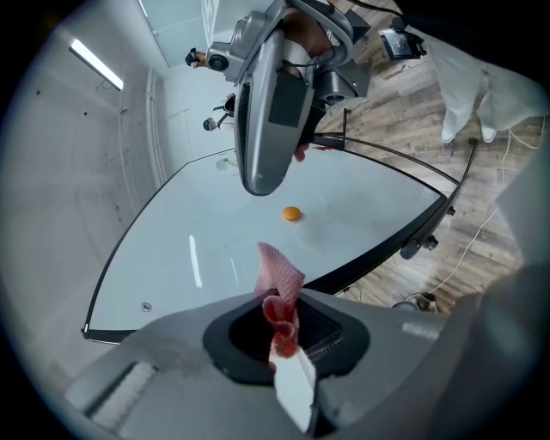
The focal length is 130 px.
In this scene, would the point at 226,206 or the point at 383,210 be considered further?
the point at 226,206

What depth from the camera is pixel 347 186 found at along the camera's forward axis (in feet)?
0.903

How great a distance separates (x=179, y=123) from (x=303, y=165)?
131.52 inches

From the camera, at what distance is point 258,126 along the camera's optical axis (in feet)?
0.220

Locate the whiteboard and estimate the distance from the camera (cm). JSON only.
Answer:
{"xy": [223, 248], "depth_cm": 18.0}

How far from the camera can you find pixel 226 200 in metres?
0.286

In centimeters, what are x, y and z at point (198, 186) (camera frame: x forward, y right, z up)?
(39.9, -27.5, 12.9)

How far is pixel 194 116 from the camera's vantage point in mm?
2018

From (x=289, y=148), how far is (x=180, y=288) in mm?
198

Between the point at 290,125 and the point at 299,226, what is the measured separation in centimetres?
14.5

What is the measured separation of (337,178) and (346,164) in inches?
5.35

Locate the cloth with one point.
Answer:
[280,288]

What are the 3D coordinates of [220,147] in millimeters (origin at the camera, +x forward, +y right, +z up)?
(2311, -1168, 1556)

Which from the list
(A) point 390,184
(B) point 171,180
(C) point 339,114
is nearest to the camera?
(A) point 390,184

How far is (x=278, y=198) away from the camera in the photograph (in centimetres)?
26.5

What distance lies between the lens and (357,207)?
214 millimetres

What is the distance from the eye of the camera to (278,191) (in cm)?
28.7

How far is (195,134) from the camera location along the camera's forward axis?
6.969 ft

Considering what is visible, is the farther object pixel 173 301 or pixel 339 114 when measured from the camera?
pixel 339 114
